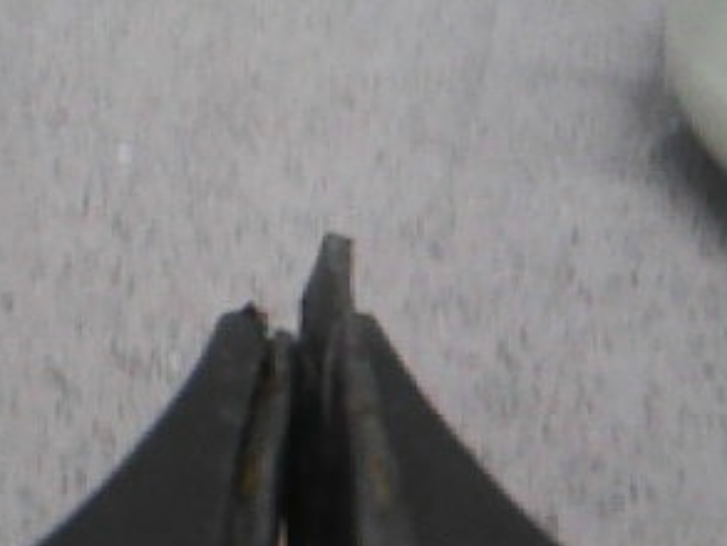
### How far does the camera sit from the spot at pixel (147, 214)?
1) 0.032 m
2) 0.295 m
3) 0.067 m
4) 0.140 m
2)

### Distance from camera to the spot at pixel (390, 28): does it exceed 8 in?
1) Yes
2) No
1)

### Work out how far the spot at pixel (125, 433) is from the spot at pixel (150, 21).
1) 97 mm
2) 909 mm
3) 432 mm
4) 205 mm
4)

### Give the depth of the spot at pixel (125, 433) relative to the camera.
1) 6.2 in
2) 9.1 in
2)

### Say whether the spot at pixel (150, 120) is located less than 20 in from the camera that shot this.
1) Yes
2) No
1)

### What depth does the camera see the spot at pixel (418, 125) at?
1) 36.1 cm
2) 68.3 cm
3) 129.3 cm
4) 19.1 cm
1)

